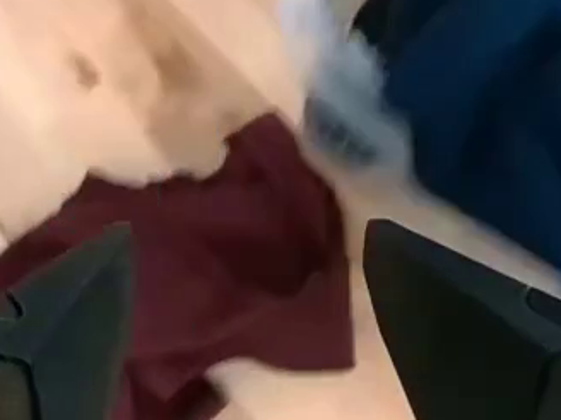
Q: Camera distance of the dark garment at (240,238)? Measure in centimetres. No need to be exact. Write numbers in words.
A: Twenty-five centimetres
